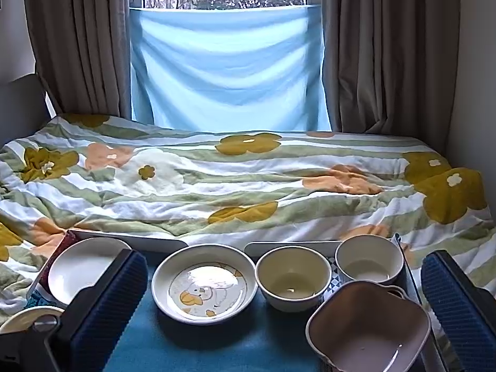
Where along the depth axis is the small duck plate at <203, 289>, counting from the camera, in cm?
around 47.5 cm
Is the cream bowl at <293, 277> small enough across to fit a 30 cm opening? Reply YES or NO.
YES
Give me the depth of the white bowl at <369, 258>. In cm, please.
around 54.0 cm
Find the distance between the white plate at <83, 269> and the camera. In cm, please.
around 50.4 cm
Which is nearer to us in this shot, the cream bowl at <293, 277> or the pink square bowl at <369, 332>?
the pink square bowl
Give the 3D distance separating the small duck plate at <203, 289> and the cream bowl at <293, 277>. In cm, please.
around 14.5 cm
